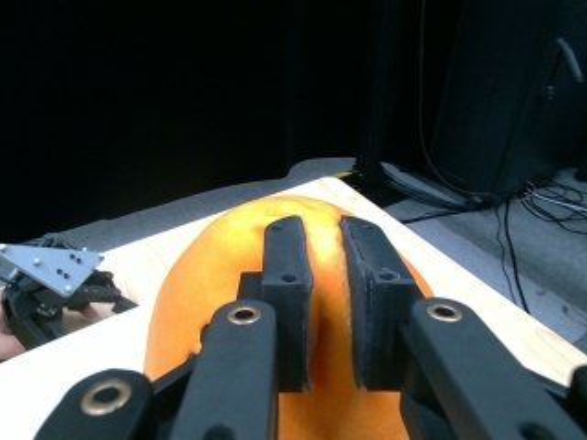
From where this photo was taken, how far away is the orange plush toy at (210,266)?
A. 5.3 cm B. 11.3 cm
B
Say which is more distant from the camera: point (575,198) or point (65,250).
A. point (65,250) B. point (575,198)
B
Which of point (10,351) or point (540,330) is the shorter distance from the camera?
A. point (540,330) B. point (10,351)
B
the depth at point (281,114)?
A. 69.6 cm B. 148.7 cm
B
Depth-wise, point (211,167) or point (61,202): which comes first?
A. point (211,167) B. point (61,202)
B
Checking: how far is the orange plush toy at (210,266) from point (65,250)?
A. 17.6 cm B. 31.5 cm
B
